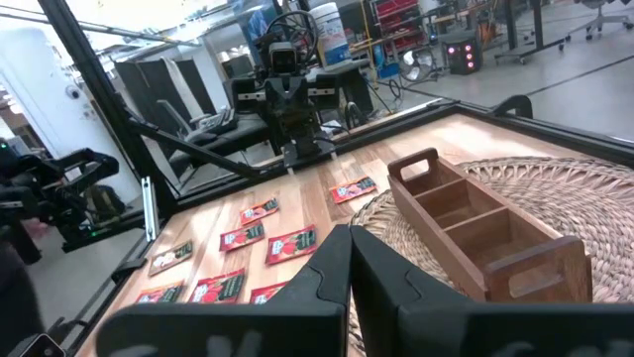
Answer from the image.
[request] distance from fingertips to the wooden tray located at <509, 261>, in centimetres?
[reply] 17.2 centimetres.
